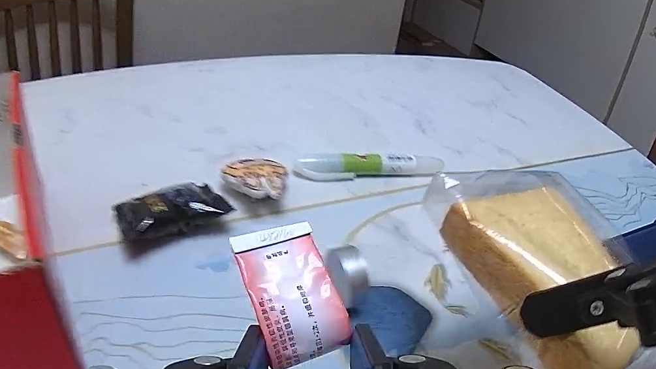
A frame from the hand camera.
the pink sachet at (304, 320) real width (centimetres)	2.6
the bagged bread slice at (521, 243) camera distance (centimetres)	19.7
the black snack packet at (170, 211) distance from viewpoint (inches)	13.0
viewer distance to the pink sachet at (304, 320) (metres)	0.148
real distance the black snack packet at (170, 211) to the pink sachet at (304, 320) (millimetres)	209
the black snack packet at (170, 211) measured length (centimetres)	8.0
